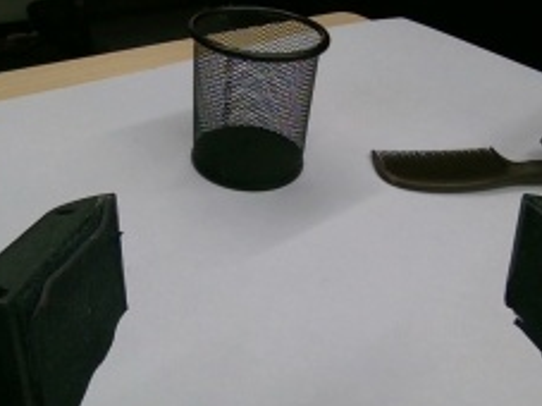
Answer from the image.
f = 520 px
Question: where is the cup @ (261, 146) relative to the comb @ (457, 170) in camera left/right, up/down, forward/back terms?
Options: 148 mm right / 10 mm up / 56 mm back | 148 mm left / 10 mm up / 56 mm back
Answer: 148 mm left / 10 mm up / 56 mm back

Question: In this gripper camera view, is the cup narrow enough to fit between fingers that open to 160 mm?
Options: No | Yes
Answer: Yes

